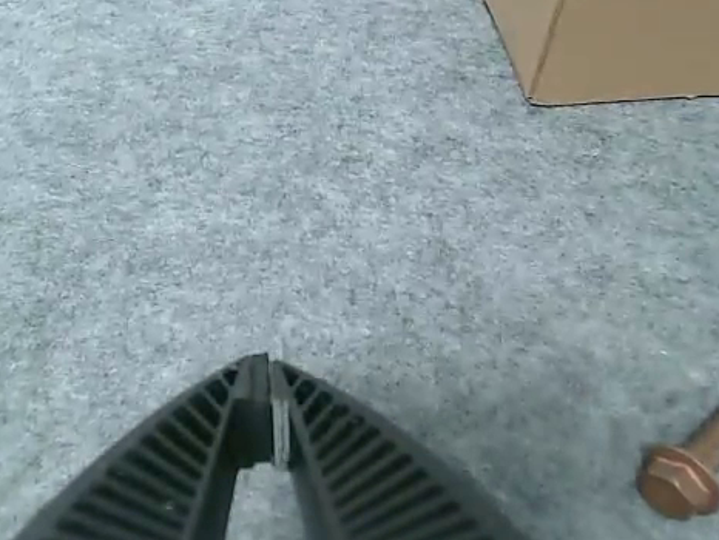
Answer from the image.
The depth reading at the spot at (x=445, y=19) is 321 mm.
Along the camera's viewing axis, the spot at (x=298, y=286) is 231 mm out.
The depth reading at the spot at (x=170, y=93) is 283 mm.
